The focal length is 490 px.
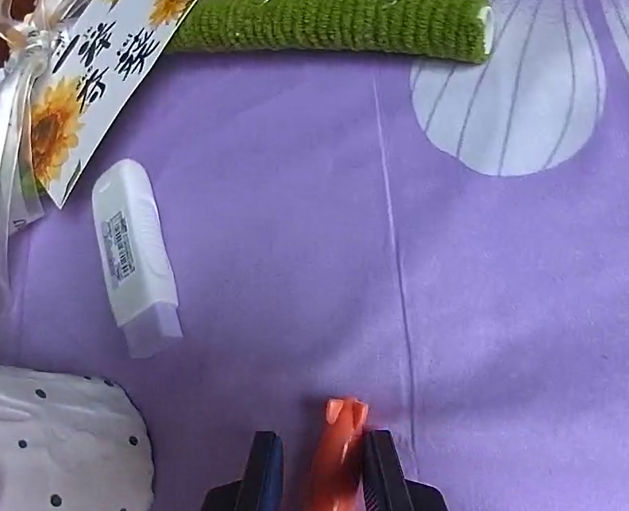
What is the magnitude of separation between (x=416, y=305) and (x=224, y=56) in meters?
0.137

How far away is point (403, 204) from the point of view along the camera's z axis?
0.455 ft

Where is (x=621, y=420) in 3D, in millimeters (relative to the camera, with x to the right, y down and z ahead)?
(72, 36, 94)

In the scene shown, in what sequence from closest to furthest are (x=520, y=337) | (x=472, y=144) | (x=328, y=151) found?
(x=520, y=337), (x=472, y=144), (x=328, y=151)

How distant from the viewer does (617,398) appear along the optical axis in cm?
9.6

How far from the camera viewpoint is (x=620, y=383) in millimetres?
97

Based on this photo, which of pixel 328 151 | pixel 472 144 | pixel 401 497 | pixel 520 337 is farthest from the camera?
pixel 328 151

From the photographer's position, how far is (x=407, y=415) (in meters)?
0.119

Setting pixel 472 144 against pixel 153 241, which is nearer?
pixel 472 144

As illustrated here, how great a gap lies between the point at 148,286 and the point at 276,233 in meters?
0.048

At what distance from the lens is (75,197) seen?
0.724 feet

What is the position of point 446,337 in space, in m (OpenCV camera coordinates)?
(0.034, 0.021, 0.121)

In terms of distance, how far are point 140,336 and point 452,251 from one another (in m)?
0.105

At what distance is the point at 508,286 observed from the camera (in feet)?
0.385

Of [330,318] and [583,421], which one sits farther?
[330,318]

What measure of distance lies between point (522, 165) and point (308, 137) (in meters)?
0.071

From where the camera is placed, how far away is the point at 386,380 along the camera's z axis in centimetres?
12.5

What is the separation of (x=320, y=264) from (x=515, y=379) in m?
0.065

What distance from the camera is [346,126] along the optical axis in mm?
156

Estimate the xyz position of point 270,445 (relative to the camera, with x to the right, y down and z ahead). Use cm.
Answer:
(-1.0, 4.4, 10.7)

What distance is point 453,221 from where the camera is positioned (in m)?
0.130

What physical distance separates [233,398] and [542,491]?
0.309 feet

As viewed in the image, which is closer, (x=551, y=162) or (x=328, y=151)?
(x=551, y=162)
